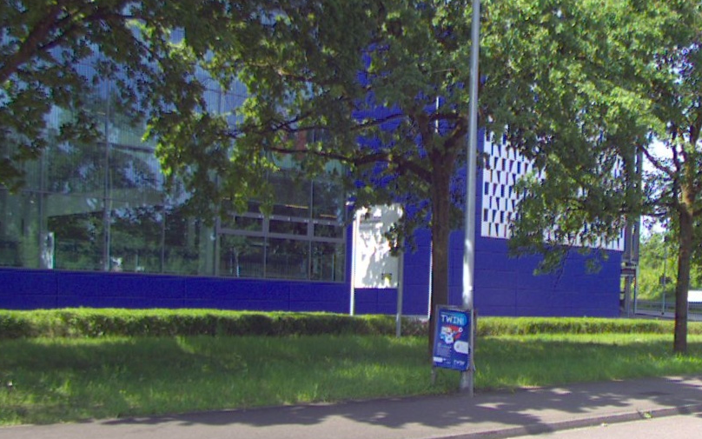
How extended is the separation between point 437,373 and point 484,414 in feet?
7.61

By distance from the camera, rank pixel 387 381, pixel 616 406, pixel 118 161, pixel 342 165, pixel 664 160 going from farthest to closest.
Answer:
pixel 118 161, pixel 664 160, pixel 342 165, pixel 387 381, pixel 616 406

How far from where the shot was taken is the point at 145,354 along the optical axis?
17.6 m

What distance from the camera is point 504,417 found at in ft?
34.8

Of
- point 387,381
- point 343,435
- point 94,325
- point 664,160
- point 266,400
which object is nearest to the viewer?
point 343,435

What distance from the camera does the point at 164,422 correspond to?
9.26 meters

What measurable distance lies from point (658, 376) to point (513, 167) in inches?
1462

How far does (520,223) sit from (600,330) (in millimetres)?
10098

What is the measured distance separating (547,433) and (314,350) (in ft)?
35.8

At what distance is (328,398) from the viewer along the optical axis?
11462mm

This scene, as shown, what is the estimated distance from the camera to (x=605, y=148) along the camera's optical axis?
24605 millimetres

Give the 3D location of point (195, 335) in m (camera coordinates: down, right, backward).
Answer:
(2.87, -3.97, -21.97)

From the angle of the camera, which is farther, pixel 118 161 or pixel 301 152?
pixel 118 161

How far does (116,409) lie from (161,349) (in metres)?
8.66

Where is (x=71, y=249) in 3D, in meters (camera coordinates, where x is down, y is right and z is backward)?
(1.82, -17.02, -52.77)

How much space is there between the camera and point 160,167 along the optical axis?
64.3 ft

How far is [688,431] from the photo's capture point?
10.4m

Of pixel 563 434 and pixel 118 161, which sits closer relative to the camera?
pixel 563 434

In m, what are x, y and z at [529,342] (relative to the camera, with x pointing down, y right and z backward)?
(3.67, 5.57, -26.64)

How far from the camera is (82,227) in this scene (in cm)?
5399

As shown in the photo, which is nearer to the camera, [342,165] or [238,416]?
[238,416]

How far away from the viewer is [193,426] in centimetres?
906

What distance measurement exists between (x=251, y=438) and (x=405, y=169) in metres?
12.5
